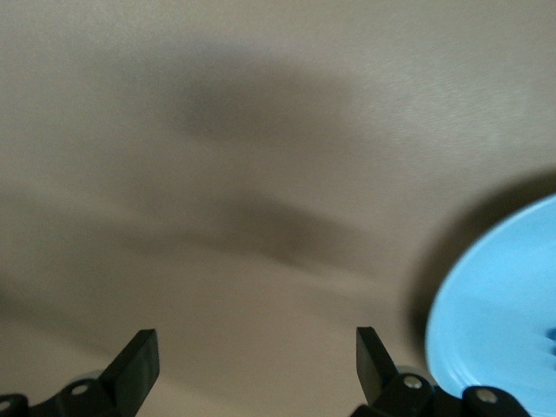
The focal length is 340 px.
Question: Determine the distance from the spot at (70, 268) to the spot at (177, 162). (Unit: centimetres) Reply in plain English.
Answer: A straight line from the spot at (70, 268) to the spot at (177, 162) would be 13.0 centimetres long.

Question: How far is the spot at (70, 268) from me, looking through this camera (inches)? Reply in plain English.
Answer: From where the picture was taken, the spot at (70, 268) is about 10.2 inches away.

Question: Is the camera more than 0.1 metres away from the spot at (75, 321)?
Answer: yes

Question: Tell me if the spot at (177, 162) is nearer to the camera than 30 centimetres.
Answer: yes

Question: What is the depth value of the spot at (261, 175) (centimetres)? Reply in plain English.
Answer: The spot at (261, 175) is at a depth of 21.3 centimetres.

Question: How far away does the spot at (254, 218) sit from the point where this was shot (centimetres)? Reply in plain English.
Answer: The estimated depth of the spot at (254, 218) from the camera is 22.3 centimetres.

